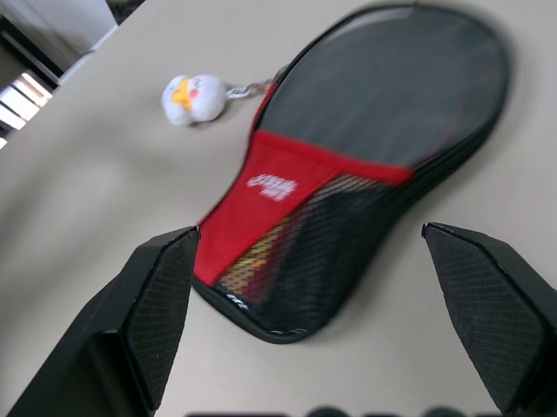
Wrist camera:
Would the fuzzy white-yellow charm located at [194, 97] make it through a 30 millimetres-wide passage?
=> no
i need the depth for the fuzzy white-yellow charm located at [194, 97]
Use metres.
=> approximately 0.321 metres
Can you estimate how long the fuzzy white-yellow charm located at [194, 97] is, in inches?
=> approximately 2.4 inches
